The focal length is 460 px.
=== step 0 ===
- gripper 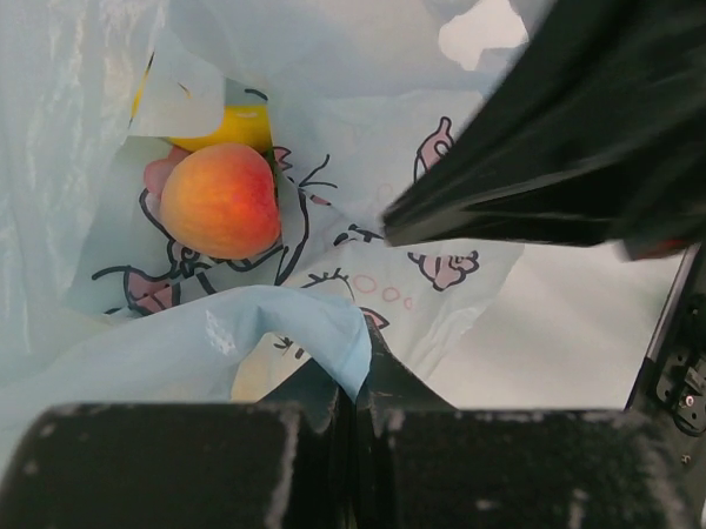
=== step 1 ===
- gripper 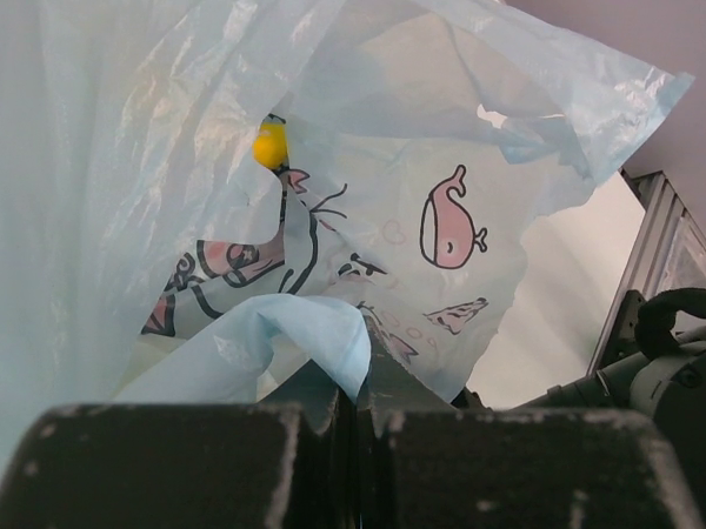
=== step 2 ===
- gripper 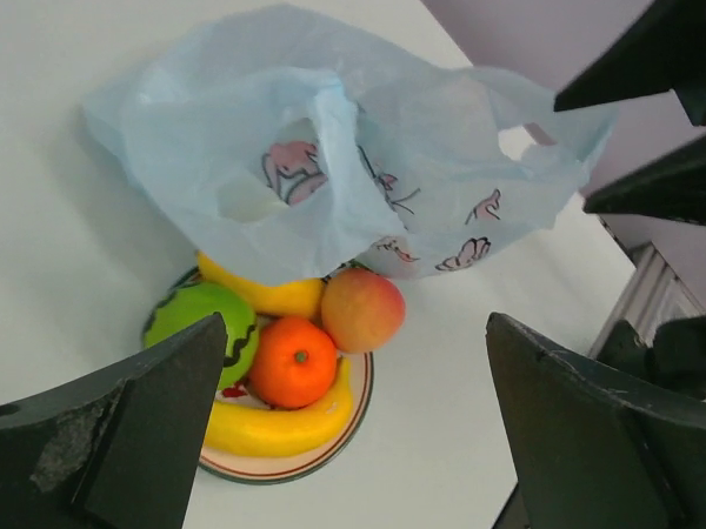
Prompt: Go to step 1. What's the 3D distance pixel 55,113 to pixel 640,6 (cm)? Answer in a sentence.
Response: The distance from pixel 55,113 to pixel 640,6 is 61.1 centimetres.

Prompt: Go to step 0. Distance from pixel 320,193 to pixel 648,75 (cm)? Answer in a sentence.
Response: The straight-line distance between pixel 648,75 and pixel 320,193 is 26.3 centimetres.

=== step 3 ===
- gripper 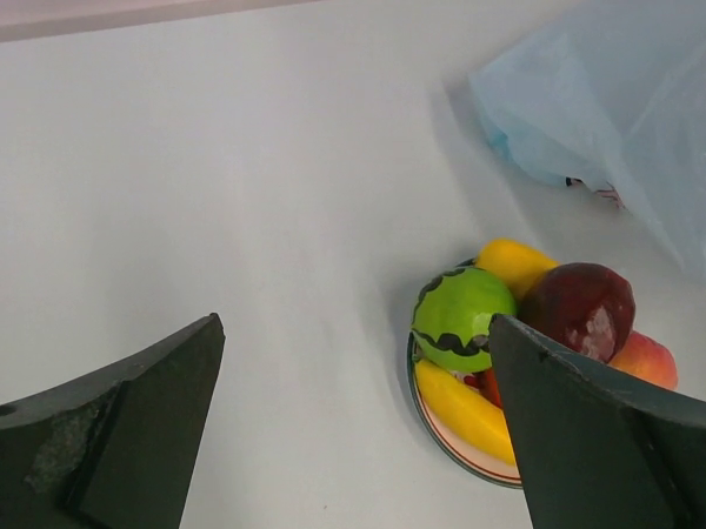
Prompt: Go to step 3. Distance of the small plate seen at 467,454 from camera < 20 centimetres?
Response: nope

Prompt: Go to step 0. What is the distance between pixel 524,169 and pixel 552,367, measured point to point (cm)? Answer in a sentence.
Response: The real-world distance between pixel 524,169 and pixel 552,367 is approximately 32.7 centimetres.

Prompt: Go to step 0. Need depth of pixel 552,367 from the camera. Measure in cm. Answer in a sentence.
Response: Pixel 552,367 is at a depth of 41.0 centimetres.

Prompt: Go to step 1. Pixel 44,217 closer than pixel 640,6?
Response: yep

